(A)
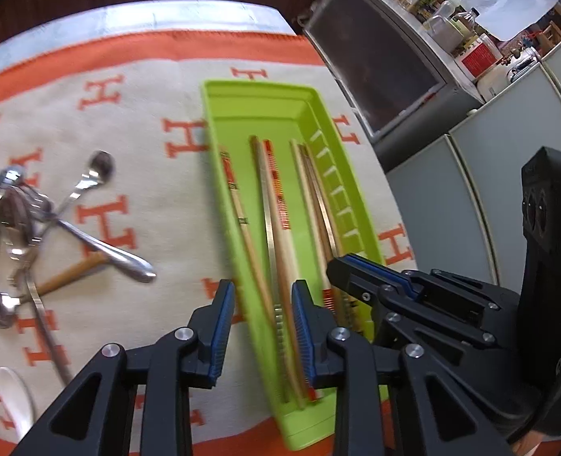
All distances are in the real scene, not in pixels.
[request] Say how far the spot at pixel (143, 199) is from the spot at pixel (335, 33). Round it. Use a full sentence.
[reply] As the crow flies, the spot at pixel (143, 199) to the spot at pixel (335, 33) is 83 cm.
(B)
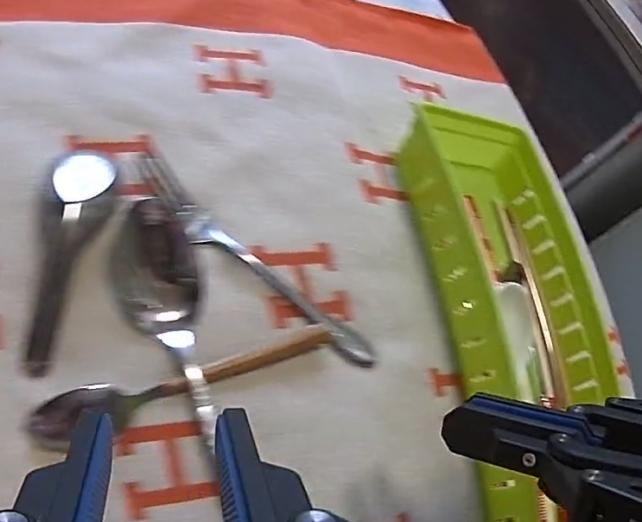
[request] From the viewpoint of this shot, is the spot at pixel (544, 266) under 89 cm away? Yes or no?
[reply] Yes
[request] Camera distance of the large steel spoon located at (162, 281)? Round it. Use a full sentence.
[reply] The large steel spoon located at (162, 281) appears at a camera distance of 23 cm.
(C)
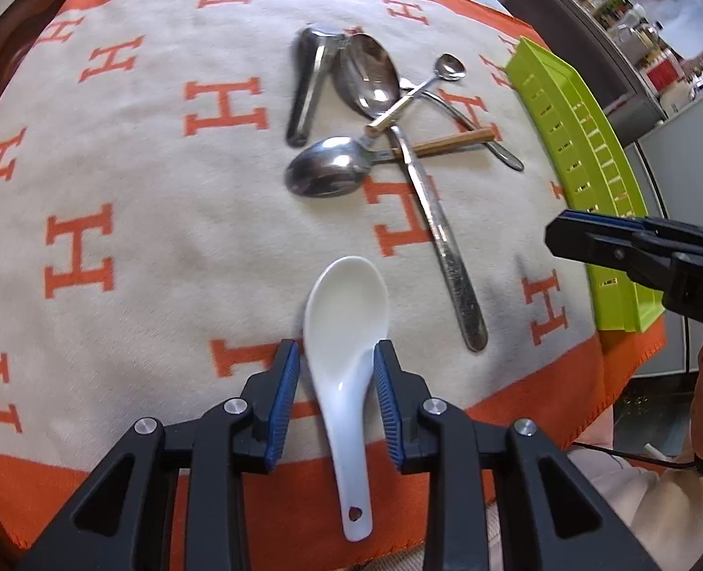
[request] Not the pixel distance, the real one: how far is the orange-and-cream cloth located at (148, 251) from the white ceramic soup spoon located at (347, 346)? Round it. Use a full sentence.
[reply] The estimated distance from the white ceramic soup spoon located at (347, 346) to the orange-and-cream cloth located at (148, 251) is 10 cm.
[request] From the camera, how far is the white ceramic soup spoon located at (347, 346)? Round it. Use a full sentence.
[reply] From the lens, the white ceramic soup spoon located at (347, 346) is about 13 cm away.
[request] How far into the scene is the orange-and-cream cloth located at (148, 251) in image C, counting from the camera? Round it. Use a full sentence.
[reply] The orange-and-cream cloth located at (148, 251) in image C lies at roughly 11 cm from the camera.
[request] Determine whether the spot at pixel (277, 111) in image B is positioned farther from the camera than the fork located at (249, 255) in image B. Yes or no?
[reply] Yes
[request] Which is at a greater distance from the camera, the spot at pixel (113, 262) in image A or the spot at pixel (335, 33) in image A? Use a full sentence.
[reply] Seen from the camera, of the spot at pixel (113, 262) in image A and the spot at pixel (335, 33) in image A the further one is the spot at pixel (335, 33) in image A.
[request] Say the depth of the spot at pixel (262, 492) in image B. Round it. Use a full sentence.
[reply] The camera's distance to the spot at pixel (262, 492) in image B comes out to 9 cm.
